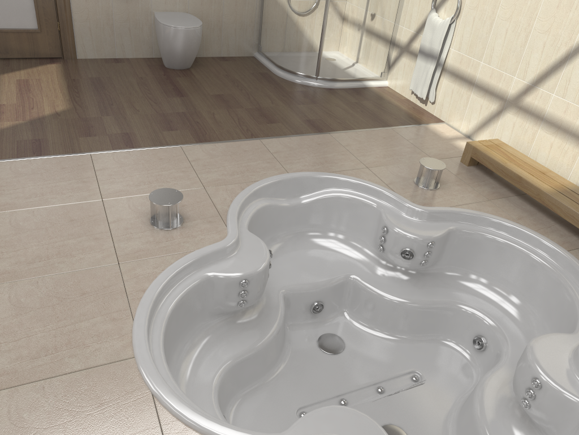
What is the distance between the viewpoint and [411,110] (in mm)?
3912

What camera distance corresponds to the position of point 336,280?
2715 millimetres

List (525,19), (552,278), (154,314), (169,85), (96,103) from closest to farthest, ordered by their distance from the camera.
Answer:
1. (154,314)
2. (552,278)
3. (525,19)
4. (96,103)
5. (169,85)

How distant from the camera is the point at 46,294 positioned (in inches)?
72.3

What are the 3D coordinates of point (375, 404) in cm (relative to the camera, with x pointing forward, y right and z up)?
(236, 40, -88)

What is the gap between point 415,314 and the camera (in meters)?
2.66

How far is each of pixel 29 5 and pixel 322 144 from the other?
2.48 meters

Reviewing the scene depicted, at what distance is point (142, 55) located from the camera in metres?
4.24

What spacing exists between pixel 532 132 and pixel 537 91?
0.81 ft

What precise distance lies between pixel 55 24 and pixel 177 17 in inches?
36.8

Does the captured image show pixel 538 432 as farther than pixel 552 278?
No

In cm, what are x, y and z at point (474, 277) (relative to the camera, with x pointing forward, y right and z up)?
(274, 101, -33)

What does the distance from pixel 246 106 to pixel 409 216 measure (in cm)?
154

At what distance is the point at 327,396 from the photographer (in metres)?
2.37

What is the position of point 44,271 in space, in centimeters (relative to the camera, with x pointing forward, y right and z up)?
(194, -95, -21)

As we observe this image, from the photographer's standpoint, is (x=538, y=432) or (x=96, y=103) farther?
(x=96, y=103)

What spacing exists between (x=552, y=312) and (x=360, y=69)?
8.29 ft

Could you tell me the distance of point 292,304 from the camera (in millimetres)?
2650

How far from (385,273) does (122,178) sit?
4.89ft

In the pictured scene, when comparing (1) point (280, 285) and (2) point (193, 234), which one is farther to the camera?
(1) point (280, 285)

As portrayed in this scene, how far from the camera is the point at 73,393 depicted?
4.94 ft

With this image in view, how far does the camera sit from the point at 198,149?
2948 mm

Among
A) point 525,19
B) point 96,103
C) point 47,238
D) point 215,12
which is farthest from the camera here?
point 215,12
